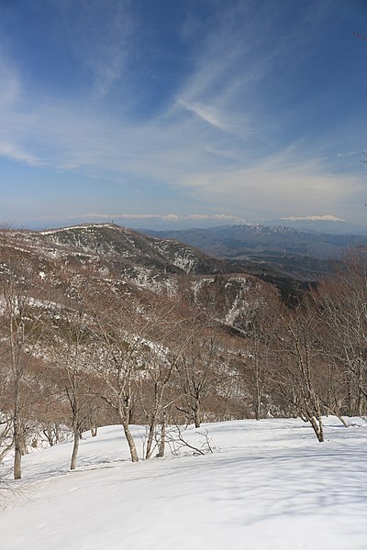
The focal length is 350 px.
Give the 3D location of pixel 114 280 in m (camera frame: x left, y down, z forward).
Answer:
(14.98, 1.29, 74.88)

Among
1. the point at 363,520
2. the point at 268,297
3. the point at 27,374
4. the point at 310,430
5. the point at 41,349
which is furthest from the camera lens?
the point at 268,297

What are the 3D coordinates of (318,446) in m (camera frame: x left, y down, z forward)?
(-3.43, 4.36, 8.77)

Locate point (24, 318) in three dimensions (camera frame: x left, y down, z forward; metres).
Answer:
(6.01, 1.65, 13.08)

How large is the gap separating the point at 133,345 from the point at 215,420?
91.4 ft

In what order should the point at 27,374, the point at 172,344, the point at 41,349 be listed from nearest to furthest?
the point at 41,349 < the point at 172,344 < the point at 27,374

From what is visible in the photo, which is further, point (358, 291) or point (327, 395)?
point (327, 395)

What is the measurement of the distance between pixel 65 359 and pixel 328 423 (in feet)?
38.9

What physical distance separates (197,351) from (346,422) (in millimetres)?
12678

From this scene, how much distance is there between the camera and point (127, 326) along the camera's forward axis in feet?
36.7

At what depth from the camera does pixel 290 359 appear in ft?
57.3

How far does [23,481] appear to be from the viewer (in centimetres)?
1253

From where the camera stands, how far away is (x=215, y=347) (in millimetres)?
25734

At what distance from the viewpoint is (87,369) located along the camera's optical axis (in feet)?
54.4

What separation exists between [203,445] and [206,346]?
48.6ft

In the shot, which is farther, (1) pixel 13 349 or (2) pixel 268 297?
(2) pixel 268 297

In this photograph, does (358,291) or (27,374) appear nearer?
(358,291)

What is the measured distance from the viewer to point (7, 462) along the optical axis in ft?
66.2

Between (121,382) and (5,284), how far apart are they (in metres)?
5.90

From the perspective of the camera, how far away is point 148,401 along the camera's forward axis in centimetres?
2594

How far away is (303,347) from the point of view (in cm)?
1340

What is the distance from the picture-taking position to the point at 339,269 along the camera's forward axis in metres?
26.0

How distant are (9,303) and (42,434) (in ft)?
97.2
